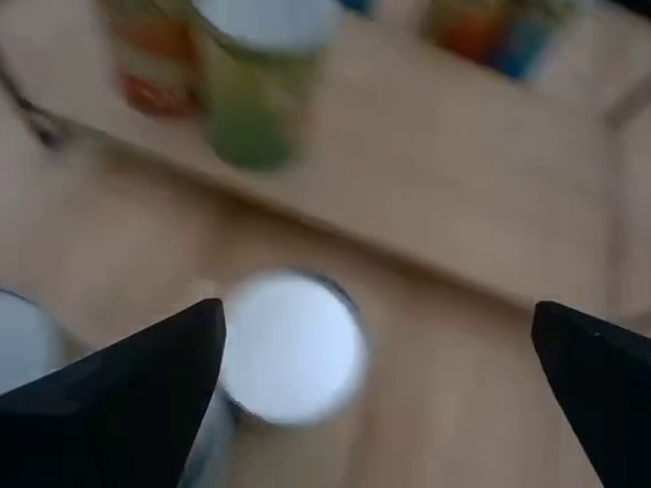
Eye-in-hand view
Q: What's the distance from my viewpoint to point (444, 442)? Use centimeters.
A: 27.4 cm from the camera.
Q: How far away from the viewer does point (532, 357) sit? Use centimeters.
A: I'd estimate 31.2 cm.
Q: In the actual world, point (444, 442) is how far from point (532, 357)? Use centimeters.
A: They're about 9.5 cm apart.
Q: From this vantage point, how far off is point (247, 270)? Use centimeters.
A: Approximately 29.3 cm.
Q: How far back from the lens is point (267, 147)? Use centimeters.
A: 25.7 cm from the camera.
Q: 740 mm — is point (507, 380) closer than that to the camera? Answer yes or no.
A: Yes.
